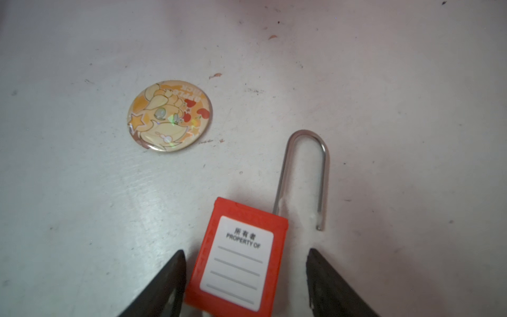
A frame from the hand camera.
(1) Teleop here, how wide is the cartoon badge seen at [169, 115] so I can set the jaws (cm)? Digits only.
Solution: 5.9
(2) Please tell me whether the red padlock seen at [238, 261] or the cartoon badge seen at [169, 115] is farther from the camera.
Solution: cartoon badge
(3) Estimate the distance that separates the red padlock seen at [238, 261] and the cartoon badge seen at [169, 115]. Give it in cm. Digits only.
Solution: 10.0
